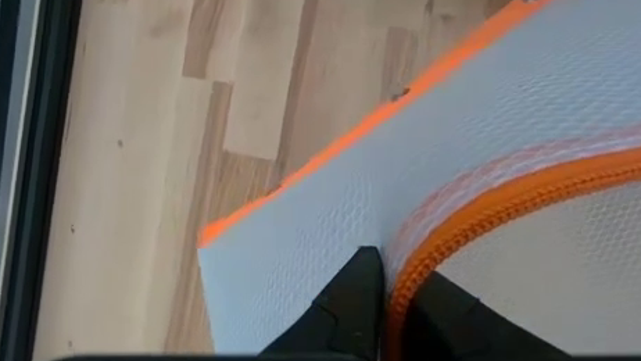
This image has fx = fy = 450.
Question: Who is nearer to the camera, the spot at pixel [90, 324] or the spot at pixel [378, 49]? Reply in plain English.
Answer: Closer: the spot at pixel [378, 49]

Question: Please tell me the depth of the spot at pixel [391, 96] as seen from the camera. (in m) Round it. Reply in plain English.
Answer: Approximately 0.32 meters.

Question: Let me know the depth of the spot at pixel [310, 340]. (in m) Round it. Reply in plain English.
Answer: The spot at pixel [310, 340] sits about 0.06 meters away.

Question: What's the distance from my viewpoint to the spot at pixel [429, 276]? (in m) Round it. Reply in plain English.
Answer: The camera is 0.08 meters from the spot at pixel [429, 276].

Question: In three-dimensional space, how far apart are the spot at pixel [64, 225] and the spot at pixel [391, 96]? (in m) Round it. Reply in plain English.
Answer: 0.28 meters or so.

